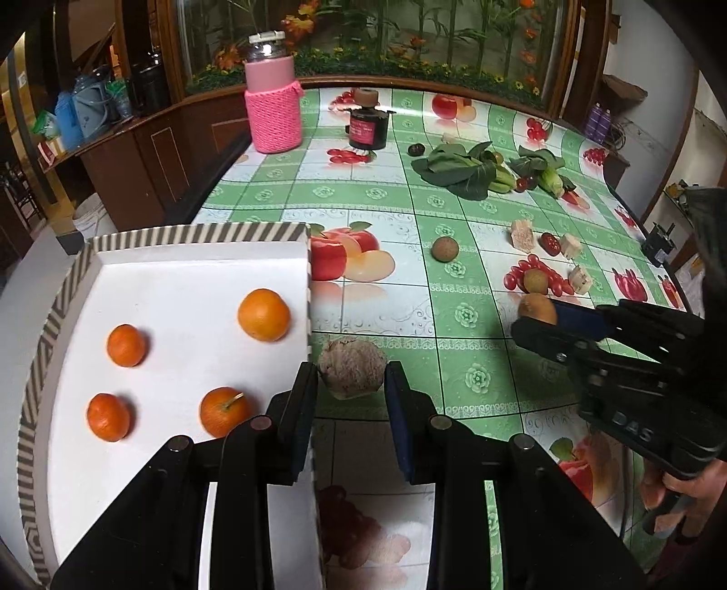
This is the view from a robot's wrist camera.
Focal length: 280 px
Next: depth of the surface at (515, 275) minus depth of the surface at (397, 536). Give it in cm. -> Around 11.9 centimetres.
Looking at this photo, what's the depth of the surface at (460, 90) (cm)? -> Around 88.8 centimetres.
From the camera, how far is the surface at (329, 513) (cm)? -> Around 12.1 centimetres.
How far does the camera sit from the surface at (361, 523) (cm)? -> Around 11.7 centimetres.
